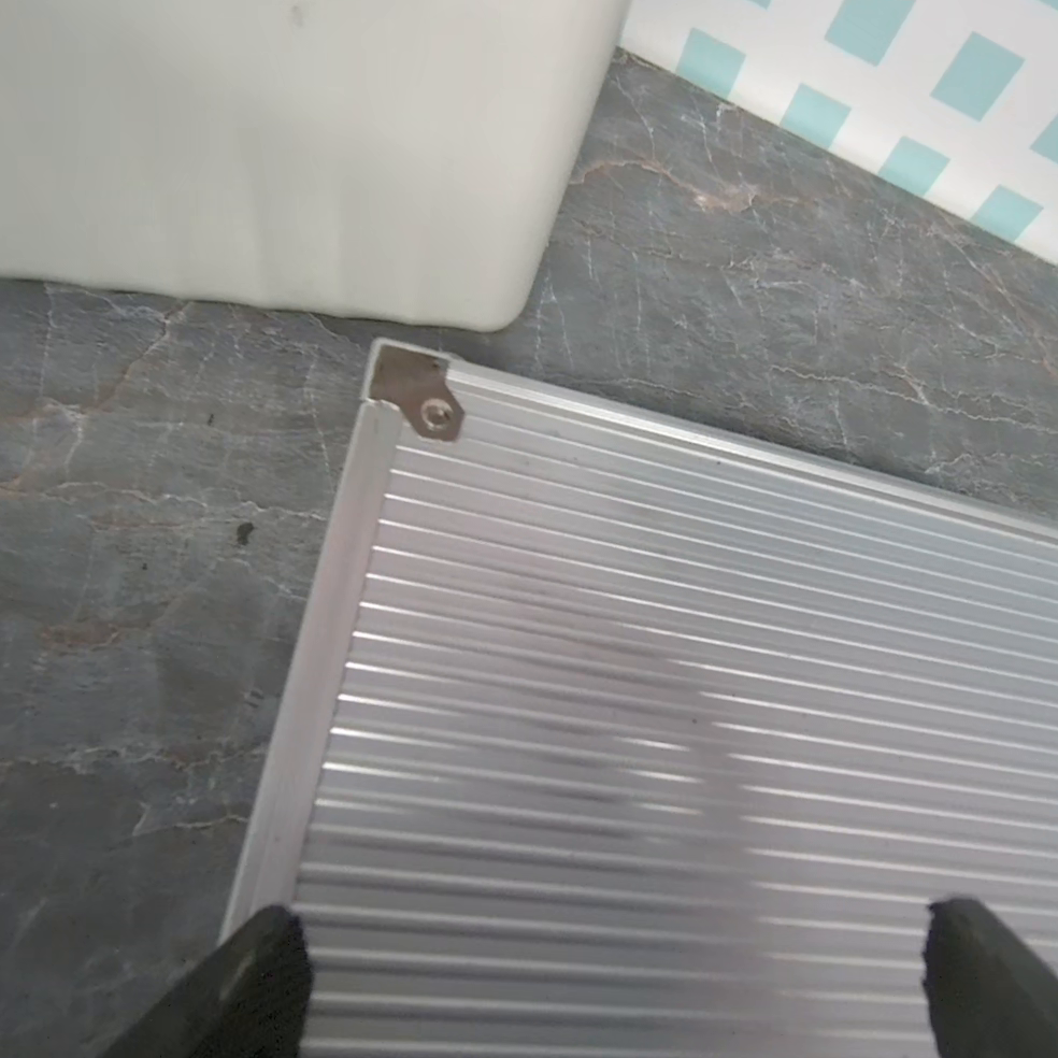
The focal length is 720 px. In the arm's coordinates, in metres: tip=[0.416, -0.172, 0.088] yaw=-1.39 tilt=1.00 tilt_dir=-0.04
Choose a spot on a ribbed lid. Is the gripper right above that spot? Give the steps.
Ribbed lid: at (744, 698)
Spot straight below the gripper: (495, 952)
Offset right in the image: about 0.037 m
Offset up in the image: about 0.043 m
Image right, in the arm's axes = (cos(yaw), sin(yaw)) = (cos(-1.39), sin(-1.39)) = (0.180, -0.984)
Image up, in the arm's axes = (-sin(yaw), cos(yaw)) = (0.984, 0.180)
Move = offset right * image right + offset up * image up = 0.037 * (0.180, -0.984) + 0.043 * (0.984, 0.180) = (0.049, -0.029) m
New position = tip + move = (0.416, -0.172) + (0.049, -0.029) = (0.465, -0.201) m
Length of the move = sqrt(0.049^2 + (-0.029)^2) = 0.057 m
Lined up (within 0.02 m)? 0.057 >= 0.02, so no
